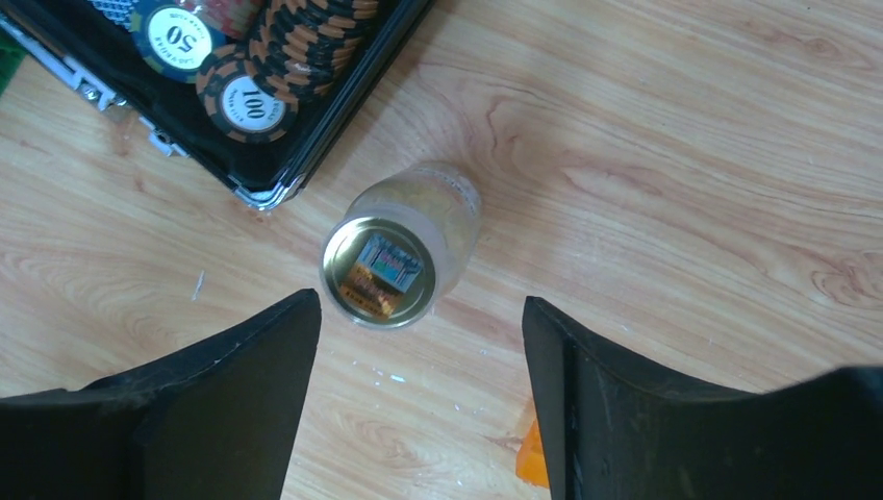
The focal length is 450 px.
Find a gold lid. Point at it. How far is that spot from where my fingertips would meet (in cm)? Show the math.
Where the fingertips would meet: pixel (419, 301), depth ≈ 14.9 cm
Gold lid: pixel (378, 270), depth ≈ 13.8 cm
Ahead = object depth - fingertip depth = 13.8 - 14.9 = -1.1 cm
Right of the fingertips ≈ -1.2 cm
Down from the fingertips ≈ -1.1 cm
Straight-line distance = √(ahead² + right² + down²) = √((-1.1)² + (-1.2)² + (-1.1)²) = 2.0 cm
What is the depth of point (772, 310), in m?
0.214
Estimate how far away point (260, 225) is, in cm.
24.9
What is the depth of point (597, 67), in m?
0.198
